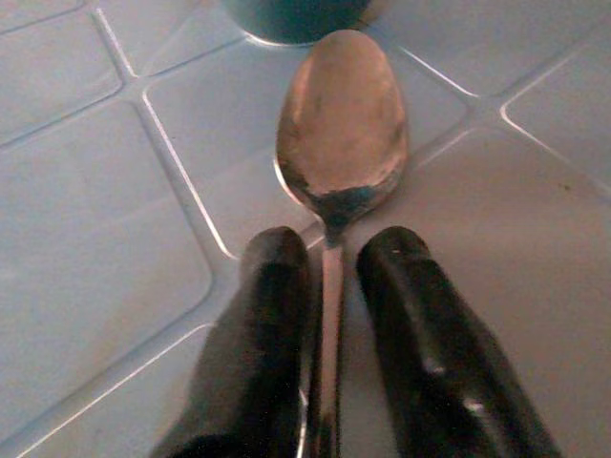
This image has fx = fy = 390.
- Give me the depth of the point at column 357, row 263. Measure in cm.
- 10.4 cm.
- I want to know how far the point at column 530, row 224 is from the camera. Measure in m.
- 0.106 m.
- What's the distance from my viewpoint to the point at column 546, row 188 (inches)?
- 4.4 in.
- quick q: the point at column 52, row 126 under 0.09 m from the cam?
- No.
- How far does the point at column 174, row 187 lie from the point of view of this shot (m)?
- 0.121 m.
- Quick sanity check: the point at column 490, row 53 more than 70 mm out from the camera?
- Yes.
